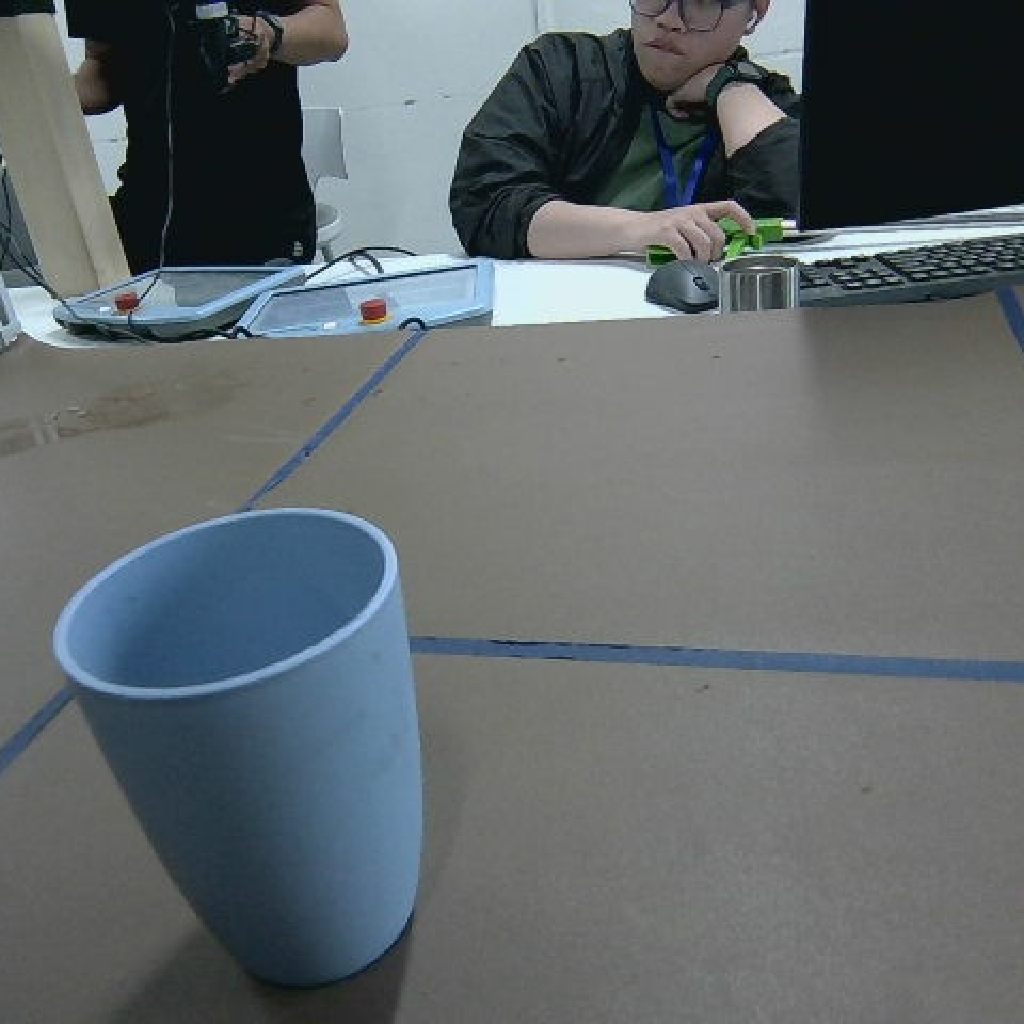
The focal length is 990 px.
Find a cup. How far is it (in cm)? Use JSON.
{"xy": [225, 692], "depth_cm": 19.3}
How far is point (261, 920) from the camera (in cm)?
23.2
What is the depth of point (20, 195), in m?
1.480
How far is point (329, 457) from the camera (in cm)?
56.6
